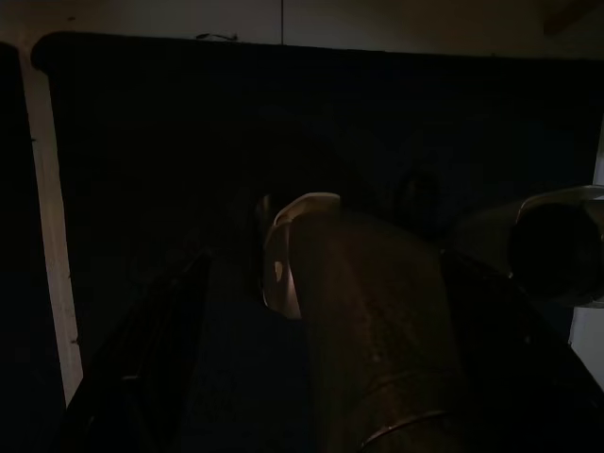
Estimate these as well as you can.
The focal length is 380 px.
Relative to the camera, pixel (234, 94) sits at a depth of 559 mm.
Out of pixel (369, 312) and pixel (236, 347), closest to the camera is pixel (369, 312).
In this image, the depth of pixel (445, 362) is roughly 91 mm.
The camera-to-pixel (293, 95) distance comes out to 564 mm.
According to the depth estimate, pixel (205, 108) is 557 mm from the camera.
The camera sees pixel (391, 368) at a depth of 91 mm.
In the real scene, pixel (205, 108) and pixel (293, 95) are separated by 131 mm, point to point.
